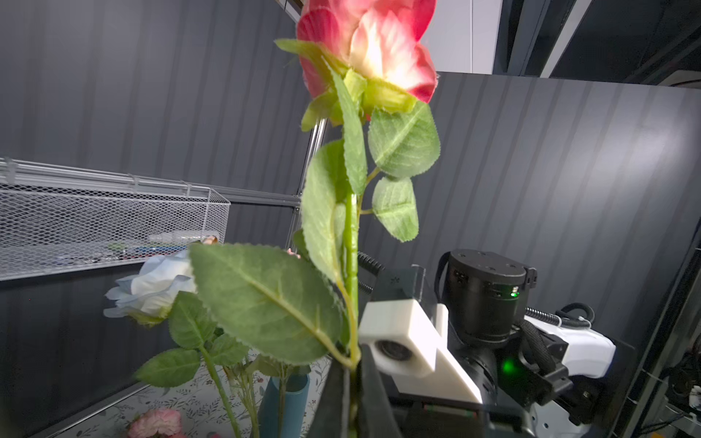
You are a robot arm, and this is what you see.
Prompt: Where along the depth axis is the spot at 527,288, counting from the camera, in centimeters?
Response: 20.5 centimeters

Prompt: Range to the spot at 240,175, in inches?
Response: 26.8 inches

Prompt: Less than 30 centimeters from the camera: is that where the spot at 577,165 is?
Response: No

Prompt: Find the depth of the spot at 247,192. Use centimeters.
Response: 71.0 centimeters

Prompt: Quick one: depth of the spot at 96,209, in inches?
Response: 16.5 inches

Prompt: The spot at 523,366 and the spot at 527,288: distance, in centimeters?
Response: 6.4 centimeters

